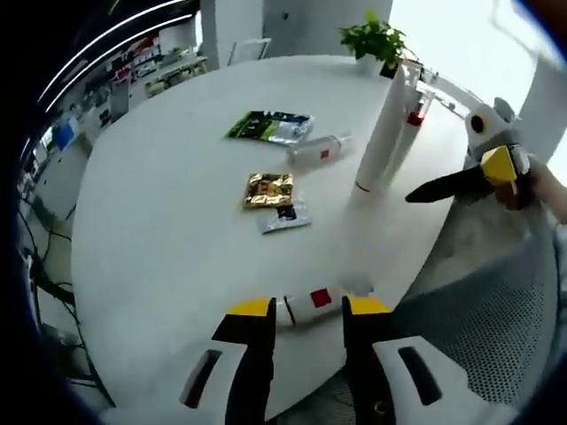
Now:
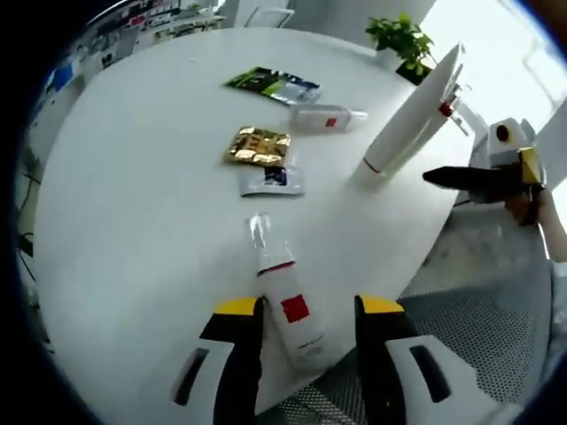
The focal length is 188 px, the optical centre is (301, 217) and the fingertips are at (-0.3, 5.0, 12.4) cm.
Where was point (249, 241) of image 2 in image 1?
[274, 271]
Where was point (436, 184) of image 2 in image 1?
[419, 202]
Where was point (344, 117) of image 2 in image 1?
[335, 145]
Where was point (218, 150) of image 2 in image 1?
[235, 200]
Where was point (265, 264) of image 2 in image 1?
[289, 288]
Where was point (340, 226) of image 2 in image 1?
[345, 243]
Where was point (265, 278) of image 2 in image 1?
[288, 299]
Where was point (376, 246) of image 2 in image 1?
[379, 255]
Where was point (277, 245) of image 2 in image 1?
[296, 270]
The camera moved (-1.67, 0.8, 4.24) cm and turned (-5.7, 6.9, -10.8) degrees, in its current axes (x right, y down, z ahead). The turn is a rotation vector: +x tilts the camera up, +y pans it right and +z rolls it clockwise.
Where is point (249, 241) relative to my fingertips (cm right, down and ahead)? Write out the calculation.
Same point in image 1: (274, 271)
Lens distortion: small
Without the rotation = (274, 271) rotated by (5.7, -6.9, 10.8) degrees = (243, 244)
Parallax in x = 243 - 249 = -6 px, too small to triangulate
Depth ≈ 14.9 cm
Right of the camera ≈ -4.3 cm
Down from the camera ≈ 2.0 cm
From the fingertips = (right, down, depth) - fingertips = (-4.3, 2.0, 14.9) - (-0.3, 5.0, 12.4) = (-4.0, -3.0, 2.5) cm
Between the fingers? no
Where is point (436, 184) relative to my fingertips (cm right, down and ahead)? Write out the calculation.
Same point in image 1: (419, 202)
Lens distortion: too large to triangulate
Depth ≈ 16.6 cm
Right of the camera ≈ 14.9 cm
Down from the camera ≈ -3.6 cm
From the fingertips = (right, down, depth) - fingertips = (14.9, -3.6, 16.6) - (-0.3, 5.0, 12.4) = (15.2, -8.6, 4.2) cm
Between the fingers? no
